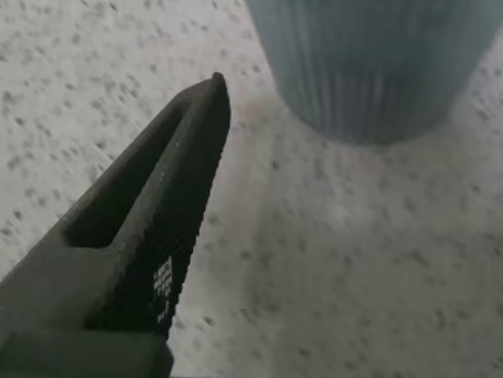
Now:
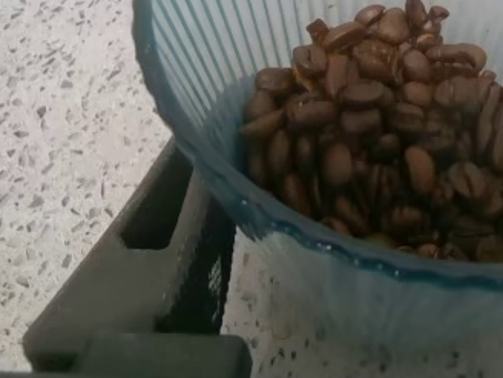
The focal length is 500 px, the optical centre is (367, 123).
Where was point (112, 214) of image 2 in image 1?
[116, 8]
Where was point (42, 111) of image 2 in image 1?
out of view
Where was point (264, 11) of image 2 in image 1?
out of view
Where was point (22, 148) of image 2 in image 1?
out of view
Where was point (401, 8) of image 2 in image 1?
out of view
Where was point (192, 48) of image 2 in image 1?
out of view
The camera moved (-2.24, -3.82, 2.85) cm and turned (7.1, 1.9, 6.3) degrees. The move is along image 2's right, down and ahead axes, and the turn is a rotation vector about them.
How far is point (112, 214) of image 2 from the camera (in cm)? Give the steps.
In image 1: (116, 8)
Lens distortion: small
Corrected for the turn = (116, 8) rotated by (-7.1, -1.9, -6.3) degrees = (92, 99)
Disparity in y = 99 - 214 = -115 px
Pixels from centre = 99 - 123 = -24 px
Depth = (focal length × move down - pixels from centre × move ahead) / disparity = (500 × (-3.82) - (-24) × 2.85) / (-115) = (-1910 - (-68.4)) / (-115) = -1841.6 / (-115) = 16.0 cm
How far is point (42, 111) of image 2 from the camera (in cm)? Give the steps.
In image 1: out of view, so can't triangulate
Depth ≈ 17.8 cm
